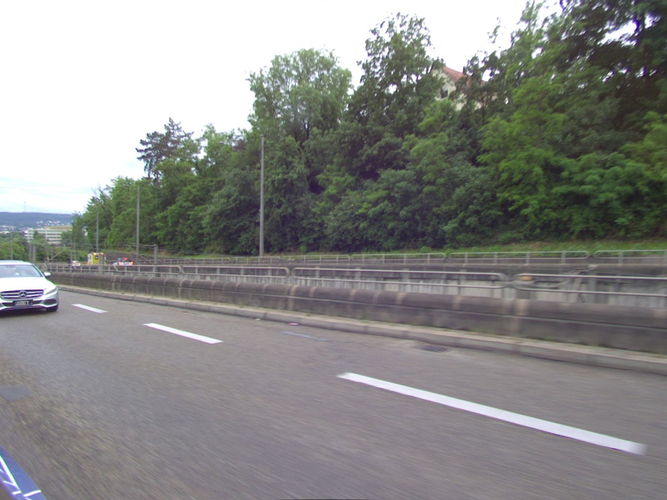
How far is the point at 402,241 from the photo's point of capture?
3059 centimetres

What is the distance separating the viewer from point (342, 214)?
32699 millimetres

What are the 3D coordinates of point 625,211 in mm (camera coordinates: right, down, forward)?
(15171, -1969, 21795)

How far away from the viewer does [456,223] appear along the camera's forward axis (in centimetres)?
2675

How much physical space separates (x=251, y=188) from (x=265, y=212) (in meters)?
9.22

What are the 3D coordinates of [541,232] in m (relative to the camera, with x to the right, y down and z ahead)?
(12.18, -0.99, 24.48)

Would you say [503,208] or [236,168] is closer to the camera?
[503,208]

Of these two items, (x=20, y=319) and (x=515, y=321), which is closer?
(x=515, y=321)

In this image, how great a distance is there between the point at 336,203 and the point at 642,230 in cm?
2379

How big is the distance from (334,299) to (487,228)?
64.6ft

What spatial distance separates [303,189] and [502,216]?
17.9 m

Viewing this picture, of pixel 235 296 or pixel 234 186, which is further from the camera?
pixel 234 186

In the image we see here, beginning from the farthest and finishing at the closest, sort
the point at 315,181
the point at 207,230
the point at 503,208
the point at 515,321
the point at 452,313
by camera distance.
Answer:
the point at 207,230 → the point at 315,181 → the point at 503,208 → the point at 452,313 → the point at 515,321

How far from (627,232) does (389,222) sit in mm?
14168

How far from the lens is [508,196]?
24.5 meters

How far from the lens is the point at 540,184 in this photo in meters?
24.0

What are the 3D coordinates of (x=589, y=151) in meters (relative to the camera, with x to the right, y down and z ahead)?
(14.72, -5.48, 24.07)

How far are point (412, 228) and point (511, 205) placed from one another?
6522 millimetres

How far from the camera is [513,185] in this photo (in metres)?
25.5

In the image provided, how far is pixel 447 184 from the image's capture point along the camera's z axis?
97.6 feet

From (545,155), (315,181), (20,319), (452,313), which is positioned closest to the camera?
(452,313)

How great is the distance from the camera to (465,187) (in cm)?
2814

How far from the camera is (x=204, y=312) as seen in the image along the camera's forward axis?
37.8 feet
